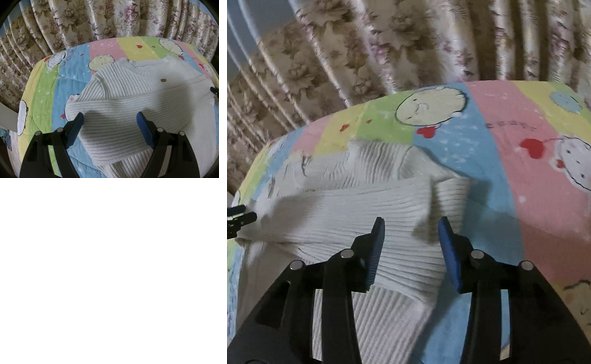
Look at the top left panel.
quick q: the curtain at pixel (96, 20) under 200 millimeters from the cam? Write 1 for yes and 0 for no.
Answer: 0
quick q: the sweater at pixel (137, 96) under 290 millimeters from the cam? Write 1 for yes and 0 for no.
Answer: 1
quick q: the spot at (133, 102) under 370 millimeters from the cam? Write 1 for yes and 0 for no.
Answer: 1
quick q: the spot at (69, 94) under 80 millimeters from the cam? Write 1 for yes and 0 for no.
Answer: 0
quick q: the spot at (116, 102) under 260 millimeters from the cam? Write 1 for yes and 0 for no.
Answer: 1
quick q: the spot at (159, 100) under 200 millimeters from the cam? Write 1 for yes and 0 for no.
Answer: 1
